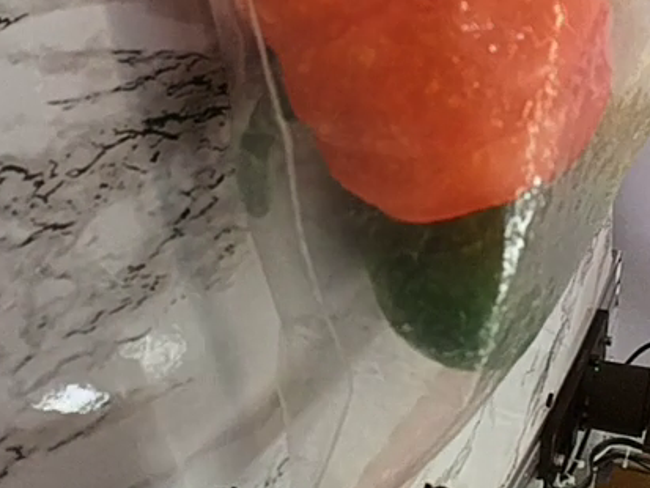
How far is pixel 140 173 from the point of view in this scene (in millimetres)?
95

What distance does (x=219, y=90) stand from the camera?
10.7 cm

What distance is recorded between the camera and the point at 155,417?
0.101 m

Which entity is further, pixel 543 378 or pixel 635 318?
pixel 635 318

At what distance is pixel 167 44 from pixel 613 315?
60.2 centimetres

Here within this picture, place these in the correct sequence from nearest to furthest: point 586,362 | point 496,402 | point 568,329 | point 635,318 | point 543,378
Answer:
point 496,402 < point 543,378 < point 568,329 < point 586,362 < point 635,318

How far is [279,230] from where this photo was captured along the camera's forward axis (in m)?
0.115

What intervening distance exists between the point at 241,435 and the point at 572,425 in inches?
14.28

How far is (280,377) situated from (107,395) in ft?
0.159

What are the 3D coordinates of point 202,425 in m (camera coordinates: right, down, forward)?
(-0.027, 0.040, 0.111)

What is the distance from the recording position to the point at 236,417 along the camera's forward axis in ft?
0.389

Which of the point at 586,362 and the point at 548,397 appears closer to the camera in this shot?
the point at 548,397

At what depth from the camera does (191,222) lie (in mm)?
105

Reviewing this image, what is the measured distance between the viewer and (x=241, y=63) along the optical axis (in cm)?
10.4

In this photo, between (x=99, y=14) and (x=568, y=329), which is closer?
(x=99, y=14)

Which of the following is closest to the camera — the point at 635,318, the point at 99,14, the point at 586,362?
the point at 99,14

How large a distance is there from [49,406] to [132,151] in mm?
49

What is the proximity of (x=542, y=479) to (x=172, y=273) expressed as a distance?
37.7cm

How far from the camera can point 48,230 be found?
0.267ft

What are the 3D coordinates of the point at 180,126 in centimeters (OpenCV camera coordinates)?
(-2.9, -2.3, 10.1)

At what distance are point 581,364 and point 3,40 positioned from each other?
45.1cm

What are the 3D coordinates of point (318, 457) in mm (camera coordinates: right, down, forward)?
(-2, 58, 137)

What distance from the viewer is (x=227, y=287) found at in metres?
0.114
